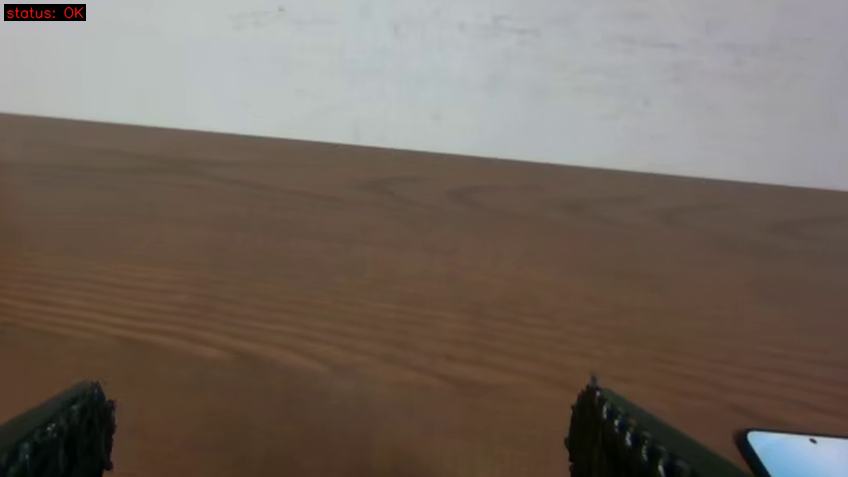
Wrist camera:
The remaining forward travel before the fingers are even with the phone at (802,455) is 12.3 centimeters.
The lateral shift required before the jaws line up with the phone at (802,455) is 24.0 centimeters to the right.
